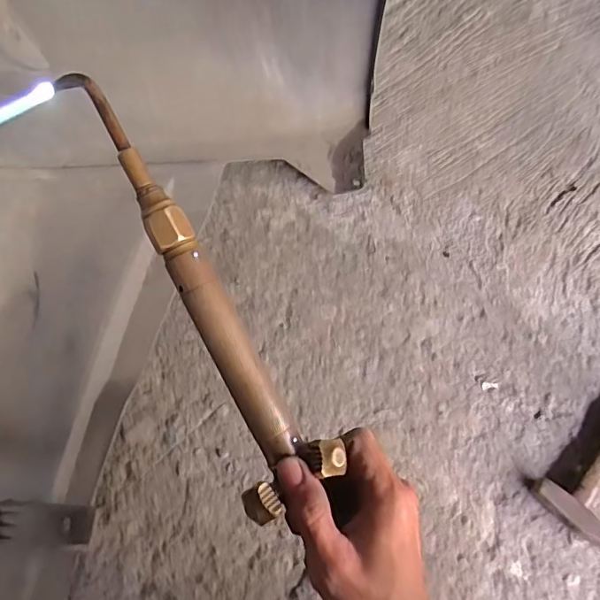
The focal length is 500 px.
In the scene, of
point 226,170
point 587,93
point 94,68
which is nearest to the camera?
point 94,68

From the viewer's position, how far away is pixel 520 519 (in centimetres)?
52.5

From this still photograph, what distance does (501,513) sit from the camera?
0.528m

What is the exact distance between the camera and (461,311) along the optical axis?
62.3cm

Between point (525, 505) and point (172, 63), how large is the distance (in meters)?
0.642

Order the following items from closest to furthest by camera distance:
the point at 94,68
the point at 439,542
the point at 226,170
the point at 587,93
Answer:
the point at 439,542 < the point at 94,68 < the point at 226,170 < the point at 587,93

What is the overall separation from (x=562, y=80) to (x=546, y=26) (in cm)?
12.7

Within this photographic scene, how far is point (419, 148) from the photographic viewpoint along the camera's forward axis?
2.366ft

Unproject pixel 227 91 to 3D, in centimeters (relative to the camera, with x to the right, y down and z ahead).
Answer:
(-9.1, -26.4, 63.4)

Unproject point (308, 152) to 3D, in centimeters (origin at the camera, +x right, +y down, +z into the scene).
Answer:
(1.1, -20.1, 68.0)

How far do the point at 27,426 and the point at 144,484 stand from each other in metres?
0.143

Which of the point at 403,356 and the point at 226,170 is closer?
the point at 403,356

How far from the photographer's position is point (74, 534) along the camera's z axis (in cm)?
40.0

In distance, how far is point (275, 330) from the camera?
0.598 meters

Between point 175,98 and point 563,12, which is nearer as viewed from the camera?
point 175,98

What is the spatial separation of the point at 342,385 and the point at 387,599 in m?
0.295

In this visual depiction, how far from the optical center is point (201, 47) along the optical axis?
0.590 meters

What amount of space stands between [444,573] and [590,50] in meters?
0.817

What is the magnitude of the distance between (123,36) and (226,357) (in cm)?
45.4

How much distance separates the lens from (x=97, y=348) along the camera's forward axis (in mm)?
569

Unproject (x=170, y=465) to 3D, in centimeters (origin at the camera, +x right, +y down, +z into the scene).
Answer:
(-13.8, 17.6, 53.2)

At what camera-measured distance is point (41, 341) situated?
1.876 ft

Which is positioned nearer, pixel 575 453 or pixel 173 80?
pixel 575 453
